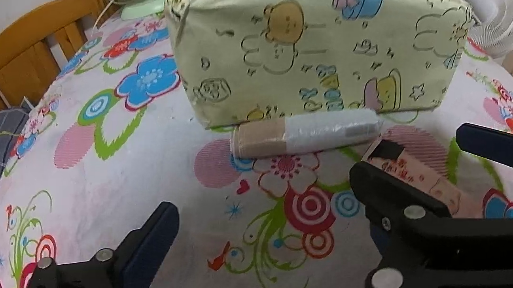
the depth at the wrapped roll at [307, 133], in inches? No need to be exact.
About 6 in from the camera.
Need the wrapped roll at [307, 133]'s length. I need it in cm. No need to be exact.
Maybe 10 cm.
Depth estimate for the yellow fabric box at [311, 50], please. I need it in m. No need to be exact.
Around 0.12 m.
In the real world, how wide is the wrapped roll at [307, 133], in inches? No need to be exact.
The wrapped roll at [307, 133]: about 1 in.
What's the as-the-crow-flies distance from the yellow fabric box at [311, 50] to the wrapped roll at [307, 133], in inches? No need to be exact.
Approximately 2 in.
